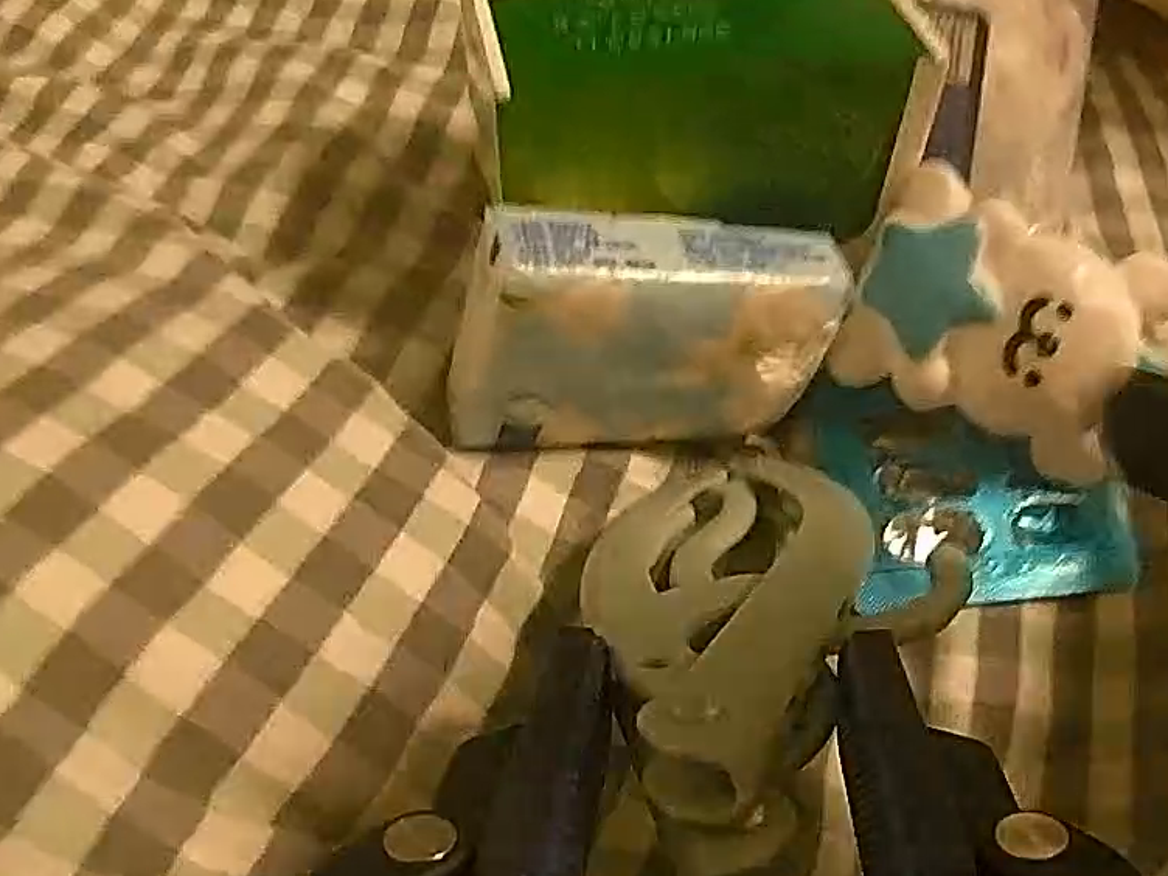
**Question:** If detections are sorted by top-left-origin y in ascending order, which comes first, the white plush toy or the blue packet seen at (1004, 533)?
**Answer:** the white plush toy

**Question:** To set a cup down right next to the white plush toy, which side of the image should it go on, right or left?
**Answer:** right

**Question:** From which side of the photo should a sideways-moving cover start so that the blue packet seen at (1004, 533) stays visible longer than the light blue tissue pack, left or right?
**Answer:** left

**Question:** After a horizontal flip of the image, would the white plush toy sit on the left side of the light blue tissue pack?
**Answer:** yes

